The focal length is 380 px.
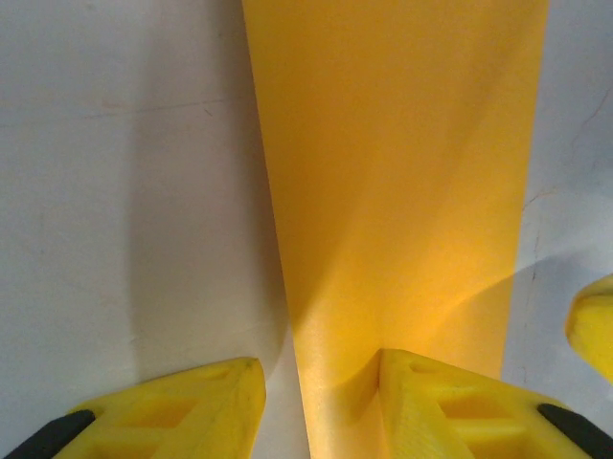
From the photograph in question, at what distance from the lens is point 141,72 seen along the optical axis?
0.060 meters

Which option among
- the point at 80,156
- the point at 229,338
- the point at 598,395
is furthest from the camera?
the point at 598,395

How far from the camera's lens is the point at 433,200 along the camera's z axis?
10.0 centimetres

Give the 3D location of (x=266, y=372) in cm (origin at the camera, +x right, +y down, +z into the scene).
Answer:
(-1.0, 3.5, 9.2)

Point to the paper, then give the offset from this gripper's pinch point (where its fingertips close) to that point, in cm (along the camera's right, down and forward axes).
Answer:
[402, 172], offset (2.2, -4.9, -0.2)

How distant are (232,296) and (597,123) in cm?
14.0

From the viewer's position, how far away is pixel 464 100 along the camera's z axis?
96 millimetres

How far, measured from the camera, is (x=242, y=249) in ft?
0.258

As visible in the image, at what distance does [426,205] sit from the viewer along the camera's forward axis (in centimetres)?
10.0

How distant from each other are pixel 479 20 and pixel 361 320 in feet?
0.262

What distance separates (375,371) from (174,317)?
0.200 feet

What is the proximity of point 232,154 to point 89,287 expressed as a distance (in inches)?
1.38

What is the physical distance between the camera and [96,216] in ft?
0.208

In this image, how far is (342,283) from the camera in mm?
92

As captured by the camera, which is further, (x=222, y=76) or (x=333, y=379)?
(x=333, y=379)

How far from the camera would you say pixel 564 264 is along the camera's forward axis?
154 millimetres

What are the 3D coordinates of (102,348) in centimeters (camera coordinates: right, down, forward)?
(-3.9, 2.3, 7.1)
